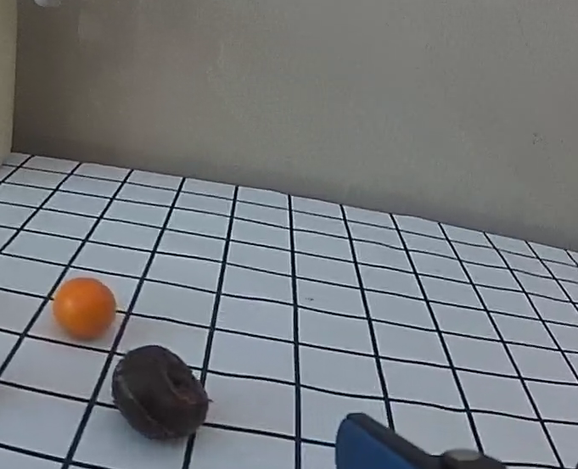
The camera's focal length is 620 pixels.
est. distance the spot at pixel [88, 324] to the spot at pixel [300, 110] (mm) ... 322
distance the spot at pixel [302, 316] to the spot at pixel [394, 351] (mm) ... 58
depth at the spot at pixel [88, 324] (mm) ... 294
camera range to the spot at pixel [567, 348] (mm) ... 401
